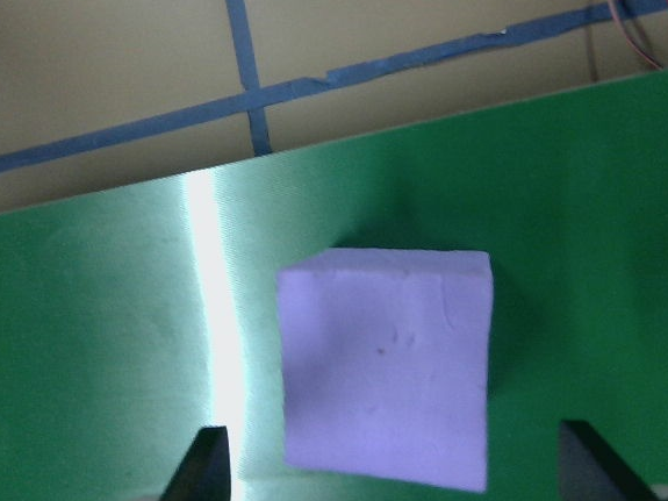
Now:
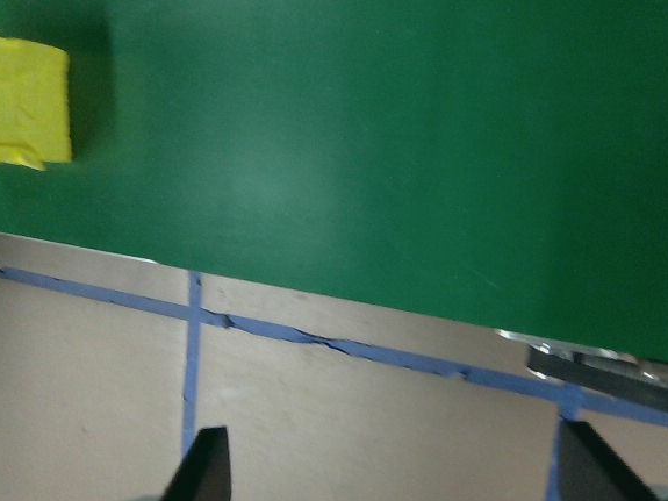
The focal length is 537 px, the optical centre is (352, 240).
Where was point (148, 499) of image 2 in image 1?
out of view
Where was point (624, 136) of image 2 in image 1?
out of view
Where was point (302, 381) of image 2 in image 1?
out of view
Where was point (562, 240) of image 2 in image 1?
out of view
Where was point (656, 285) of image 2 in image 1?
out of view
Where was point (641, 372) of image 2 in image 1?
out of view
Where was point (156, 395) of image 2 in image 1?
out of view
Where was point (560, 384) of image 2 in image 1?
out of view
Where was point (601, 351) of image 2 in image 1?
out of view
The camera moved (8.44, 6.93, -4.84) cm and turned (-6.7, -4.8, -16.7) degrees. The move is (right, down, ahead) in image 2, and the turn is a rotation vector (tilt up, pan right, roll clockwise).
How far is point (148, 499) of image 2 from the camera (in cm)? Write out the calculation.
Match in image 1: out of view, so can't triangulate
Depth by eye ~ 40.0 cm
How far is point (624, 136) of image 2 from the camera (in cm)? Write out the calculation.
Match in image 1: out of view, so can't triangulate
Depth by eye ~ 20.2 cm
